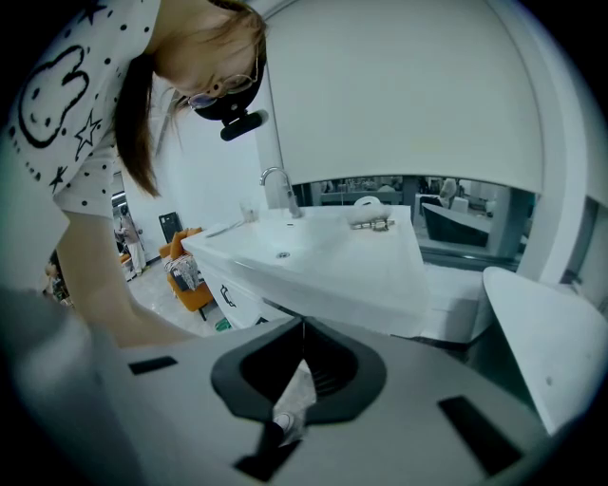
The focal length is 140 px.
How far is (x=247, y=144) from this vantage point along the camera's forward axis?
77.4 centimetres

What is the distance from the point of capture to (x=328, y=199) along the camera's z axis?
147.3 centimetres

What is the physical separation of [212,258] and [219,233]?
1.304ft

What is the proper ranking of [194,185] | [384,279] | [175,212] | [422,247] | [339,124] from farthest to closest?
[175,212] > [194,185] > [422,247] > [339,124] > [384,279]

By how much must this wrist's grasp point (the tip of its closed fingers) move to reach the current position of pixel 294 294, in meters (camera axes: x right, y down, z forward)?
(-0.016, 0.046, 0.150)

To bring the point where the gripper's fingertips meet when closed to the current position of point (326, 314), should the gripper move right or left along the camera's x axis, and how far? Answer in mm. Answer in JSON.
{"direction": "right", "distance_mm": 41}

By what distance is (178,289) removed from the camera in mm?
875

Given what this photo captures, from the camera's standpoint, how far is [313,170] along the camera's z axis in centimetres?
82.0

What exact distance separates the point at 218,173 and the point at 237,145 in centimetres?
37.1

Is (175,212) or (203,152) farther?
(175,212)

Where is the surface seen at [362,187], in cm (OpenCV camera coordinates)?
(53.9, -52.5, 128.1)

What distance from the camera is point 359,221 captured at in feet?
1.564

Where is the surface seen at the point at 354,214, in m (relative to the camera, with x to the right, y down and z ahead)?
(0.173, -0.100, 0.493)

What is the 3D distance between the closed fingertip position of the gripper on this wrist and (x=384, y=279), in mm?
171

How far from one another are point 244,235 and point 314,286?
613mm

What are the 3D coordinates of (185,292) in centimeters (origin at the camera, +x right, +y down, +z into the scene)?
(-95.6, 40.5, 90.2)

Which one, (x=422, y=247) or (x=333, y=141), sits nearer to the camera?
(x=333, y=141)

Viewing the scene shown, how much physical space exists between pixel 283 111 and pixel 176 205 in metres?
2.933

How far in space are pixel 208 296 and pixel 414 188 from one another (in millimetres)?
1629

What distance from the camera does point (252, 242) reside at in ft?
2.218

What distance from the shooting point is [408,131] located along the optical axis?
476 millimetres

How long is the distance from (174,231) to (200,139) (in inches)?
87.67

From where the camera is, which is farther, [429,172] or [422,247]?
[422,247]

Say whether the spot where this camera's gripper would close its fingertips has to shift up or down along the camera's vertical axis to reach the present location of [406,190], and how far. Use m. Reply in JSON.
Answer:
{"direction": "up", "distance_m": 0.317}

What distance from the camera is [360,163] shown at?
2.179ft

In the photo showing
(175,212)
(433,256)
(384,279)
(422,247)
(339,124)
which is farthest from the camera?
(175,212)

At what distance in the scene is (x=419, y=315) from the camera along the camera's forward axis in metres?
0.138
